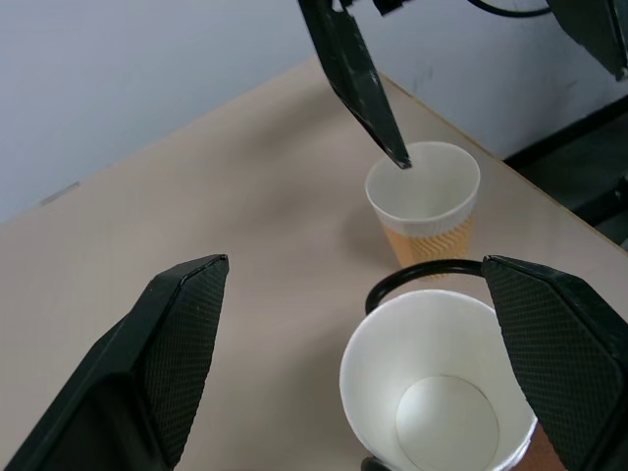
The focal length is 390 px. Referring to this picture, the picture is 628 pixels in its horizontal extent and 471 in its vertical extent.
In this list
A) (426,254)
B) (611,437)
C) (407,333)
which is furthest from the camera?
(426,254)

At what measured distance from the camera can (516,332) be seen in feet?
0.29

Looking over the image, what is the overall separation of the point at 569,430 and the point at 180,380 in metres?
0.07

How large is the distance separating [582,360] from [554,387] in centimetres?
1.1

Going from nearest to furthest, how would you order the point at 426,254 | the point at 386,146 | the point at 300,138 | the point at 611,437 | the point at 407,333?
the point at 611,437
the point at 386,146
the point at 407,333
the point at 426,254
the point at 300,138

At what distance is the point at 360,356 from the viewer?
195 millimetres

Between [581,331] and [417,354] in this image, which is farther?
[417,354]

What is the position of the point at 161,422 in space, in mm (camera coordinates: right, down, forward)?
(-26, 31, 65)

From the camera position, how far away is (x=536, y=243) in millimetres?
289

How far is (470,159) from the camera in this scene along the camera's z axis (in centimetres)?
25.1

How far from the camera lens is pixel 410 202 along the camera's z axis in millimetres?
289

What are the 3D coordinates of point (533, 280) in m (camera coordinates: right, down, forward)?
(0.045, 0.009, 0.080)

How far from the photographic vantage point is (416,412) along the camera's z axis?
0.24m

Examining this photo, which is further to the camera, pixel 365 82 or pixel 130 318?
pixel 365 82

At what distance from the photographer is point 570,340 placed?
6.8 cm

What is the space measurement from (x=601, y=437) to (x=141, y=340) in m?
0.07

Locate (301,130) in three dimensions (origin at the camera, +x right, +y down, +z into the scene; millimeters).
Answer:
(-16, -129, 462)

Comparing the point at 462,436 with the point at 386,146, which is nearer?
the point at 386,146

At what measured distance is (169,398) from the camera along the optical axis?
0.07m

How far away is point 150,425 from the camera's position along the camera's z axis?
6.3 centimetres

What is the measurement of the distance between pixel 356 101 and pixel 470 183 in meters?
0.15

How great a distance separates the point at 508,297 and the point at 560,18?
10.2 cm

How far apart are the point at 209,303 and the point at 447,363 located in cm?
18.4
